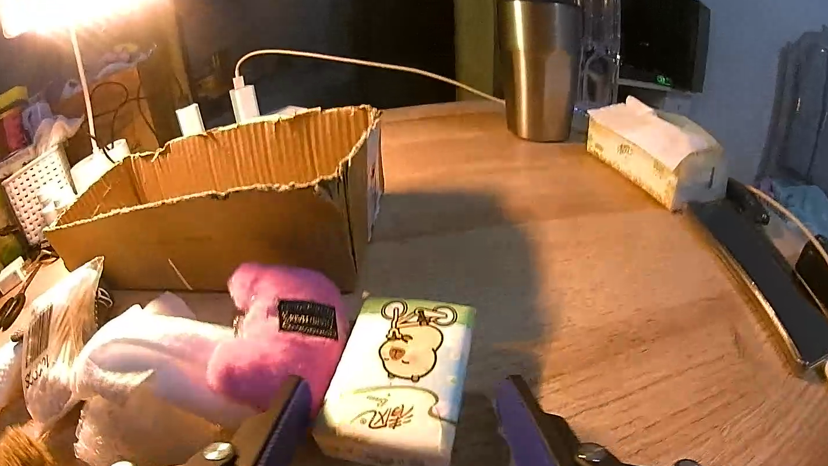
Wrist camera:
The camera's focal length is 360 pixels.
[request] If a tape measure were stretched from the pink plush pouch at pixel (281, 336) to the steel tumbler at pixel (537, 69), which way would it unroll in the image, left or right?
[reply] Right
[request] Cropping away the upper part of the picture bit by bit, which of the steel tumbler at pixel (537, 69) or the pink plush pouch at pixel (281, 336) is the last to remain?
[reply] The pink plush pouch
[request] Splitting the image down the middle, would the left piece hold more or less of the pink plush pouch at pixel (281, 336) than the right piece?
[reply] More
